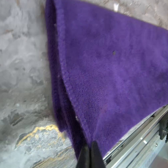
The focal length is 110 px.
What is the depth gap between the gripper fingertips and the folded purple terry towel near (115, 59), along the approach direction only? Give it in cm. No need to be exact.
9 cm
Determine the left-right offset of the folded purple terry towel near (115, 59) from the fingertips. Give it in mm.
right 37 mm
